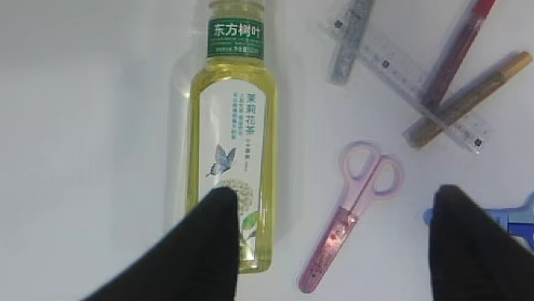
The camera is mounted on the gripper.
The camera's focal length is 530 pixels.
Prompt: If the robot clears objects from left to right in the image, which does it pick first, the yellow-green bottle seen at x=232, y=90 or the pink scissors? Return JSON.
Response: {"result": "the yellow-green bottle"}

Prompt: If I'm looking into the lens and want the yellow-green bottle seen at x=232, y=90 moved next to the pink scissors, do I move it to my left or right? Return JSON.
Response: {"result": "left"}

